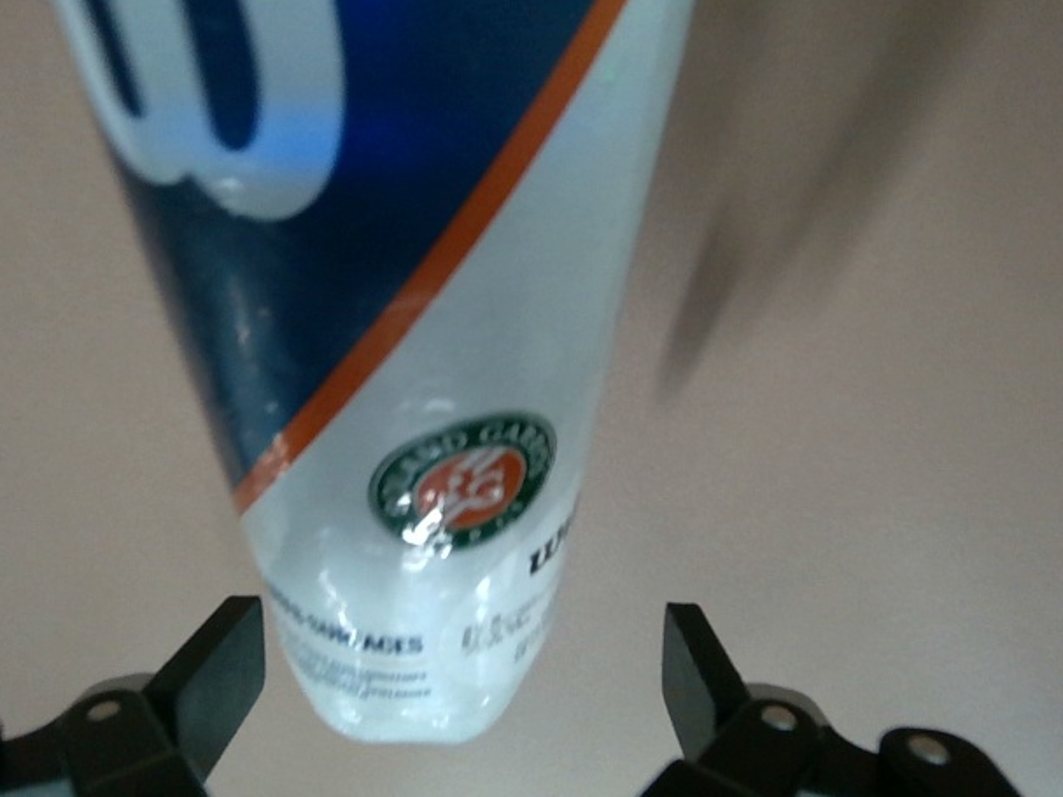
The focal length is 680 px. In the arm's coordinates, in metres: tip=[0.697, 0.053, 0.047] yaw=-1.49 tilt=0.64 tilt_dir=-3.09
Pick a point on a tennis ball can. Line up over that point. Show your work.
Tennis ball can: pixel (415, 340)
Going straight down, the gripper lands at: (465, 640)
Offset right in the picture ≈ 0.001 m
Offset up in the picture ≈ 0.104 m
Picture right, in the arm's axes = (cos(yaw), sin(yaw)) = (cos(-1.49), sin(-1.49)) = (0.081, -0.997)
Picture up, in the arm's axes = (-sin(yaw), cos(yaw)) = (0.997, 0.081)
Move = offset right × picture right + offset up × picture up = 0.001 × (0.081, -0.997) + 0.104 × (0.997, 0.081) = (0.104, 0.007) m
New position = tip + move = (0.697, 0.053) + (0.104, 0.007) = (0.801, 0.060) m
Length of the move = √(0.104² + 0.007²) = 0.104 m
Already lined up (within 0.02 m)? 0.104 ≥ 0.02, so no
